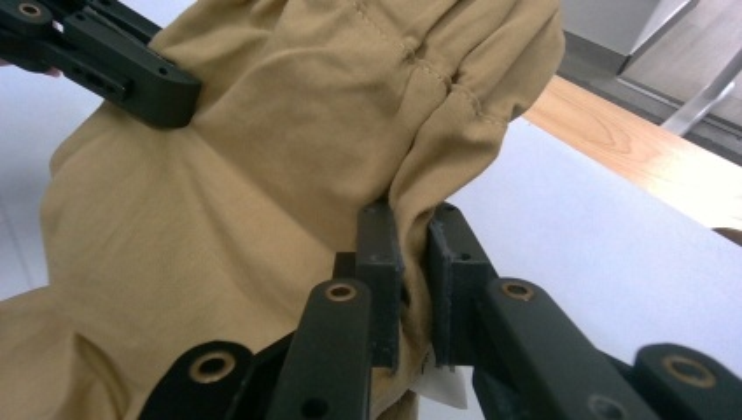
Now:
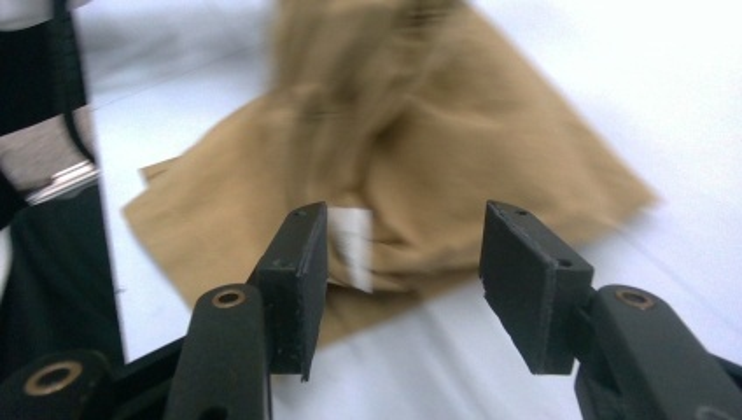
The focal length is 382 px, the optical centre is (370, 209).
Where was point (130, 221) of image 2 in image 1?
out of view
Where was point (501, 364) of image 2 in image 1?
out of view
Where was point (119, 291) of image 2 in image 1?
out of view
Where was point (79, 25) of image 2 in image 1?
out of view
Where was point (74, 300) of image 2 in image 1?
out of view
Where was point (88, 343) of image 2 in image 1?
out of view
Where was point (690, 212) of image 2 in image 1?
out of view
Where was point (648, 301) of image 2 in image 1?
on the gripper
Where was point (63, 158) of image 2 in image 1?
out of view
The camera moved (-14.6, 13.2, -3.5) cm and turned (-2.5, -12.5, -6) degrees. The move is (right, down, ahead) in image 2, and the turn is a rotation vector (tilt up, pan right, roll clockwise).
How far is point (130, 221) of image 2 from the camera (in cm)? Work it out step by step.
Match in image 1: out of view, so can't triangulate
Estimated depth: about 18.2 cm
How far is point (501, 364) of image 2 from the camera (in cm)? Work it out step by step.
Match in image 1: out of view, so can't triangulate
Estimated depth: about 13.8 cm
